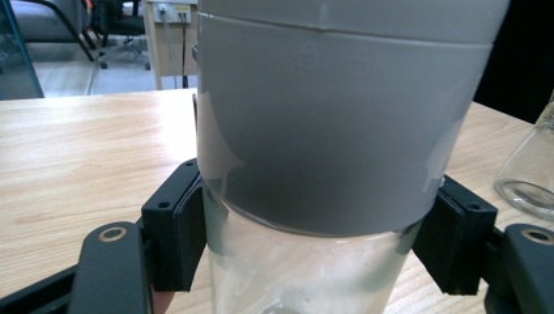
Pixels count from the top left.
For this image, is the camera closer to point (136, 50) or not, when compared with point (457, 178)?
Nope
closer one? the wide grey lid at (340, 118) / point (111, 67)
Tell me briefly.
Pretty sure it's the wide grey lid at (340, 118).
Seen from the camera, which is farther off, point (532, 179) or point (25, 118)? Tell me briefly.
That's point (25, 118).
